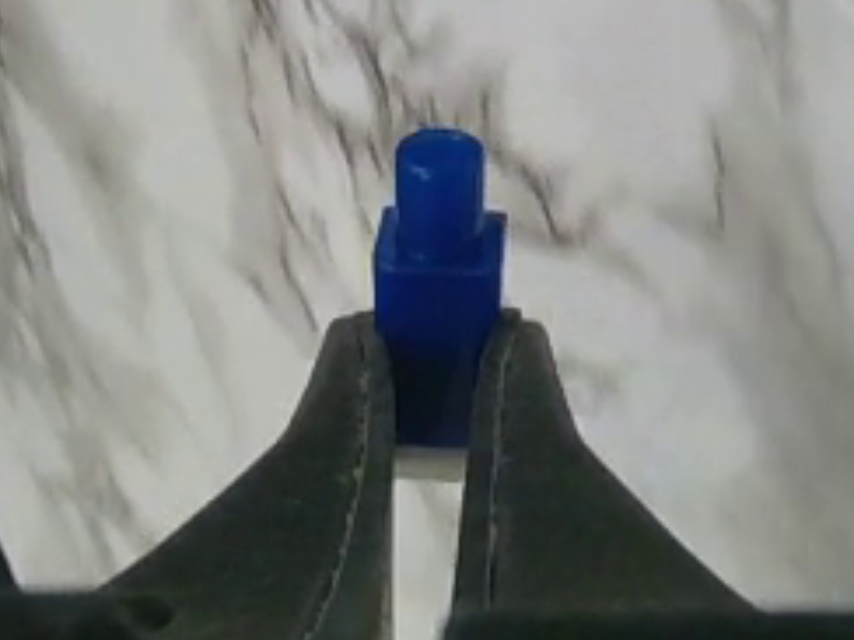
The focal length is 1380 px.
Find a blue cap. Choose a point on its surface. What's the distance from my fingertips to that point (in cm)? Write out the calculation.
Where the fingertips would meet: pixel (453, 353), depth ≈ 14.9 cm
Blue cap: pixel (442, 250), depth ≈ 13.8 cm
Ahead = object depth − fingertip depth = 13.8 − 14.9 = -1.1 cm
Right of the fingertips ≈ -0.1 cm
Down from the fingertips ≈ -1.2 cm
Distance = √(ahead² + right² + down²) = √((-1.1)² + (-0.1)² + (-1.2)²) = 1.6 cm
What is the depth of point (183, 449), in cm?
30.9
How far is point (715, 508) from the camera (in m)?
0.223
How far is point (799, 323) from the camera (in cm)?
20.7
